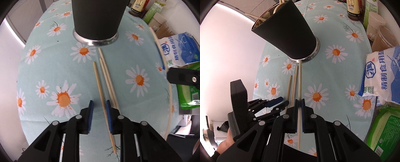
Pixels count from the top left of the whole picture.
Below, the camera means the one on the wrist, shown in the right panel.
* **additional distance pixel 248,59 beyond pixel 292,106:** 97.9 centimetres.
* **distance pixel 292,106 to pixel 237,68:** 138.5 centimetres.
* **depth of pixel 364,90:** 12.7 centimetres.
